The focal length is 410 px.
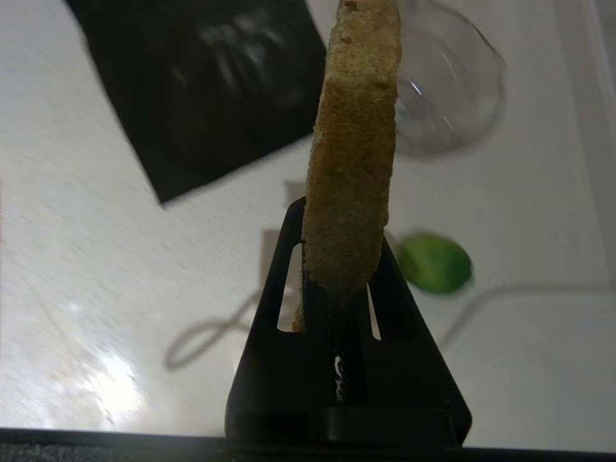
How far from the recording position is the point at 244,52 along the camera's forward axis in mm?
468

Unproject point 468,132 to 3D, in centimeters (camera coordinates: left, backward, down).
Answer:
(-19.4, -51.1, -12.0)

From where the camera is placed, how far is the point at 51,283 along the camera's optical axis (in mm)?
378

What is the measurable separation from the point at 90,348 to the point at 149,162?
7.52 inches

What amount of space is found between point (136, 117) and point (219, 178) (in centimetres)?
10.6

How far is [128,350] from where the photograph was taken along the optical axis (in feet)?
1.264

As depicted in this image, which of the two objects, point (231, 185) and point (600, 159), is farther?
point (600, 159)

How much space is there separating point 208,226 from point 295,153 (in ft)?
0.419

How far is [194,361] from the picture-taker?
0.400 m

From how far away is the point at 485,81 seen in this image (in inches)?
19.46

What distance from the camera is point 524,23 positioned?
0.589m

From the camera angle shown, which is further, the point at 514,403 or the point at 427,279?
the point at 514,403

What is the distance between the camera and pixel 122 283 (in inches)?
15.53

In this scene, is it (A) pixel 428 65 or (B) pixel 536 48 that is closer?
(A) pixel 428 65

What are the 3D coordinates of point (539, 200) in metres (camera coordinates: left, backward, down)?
(-0.293, -0.537, -0.039)

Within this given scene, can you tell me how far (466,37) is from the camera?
471mm

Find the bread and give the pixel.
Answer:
[353,147]

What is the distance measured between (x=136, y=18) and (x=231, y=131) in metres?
0.161
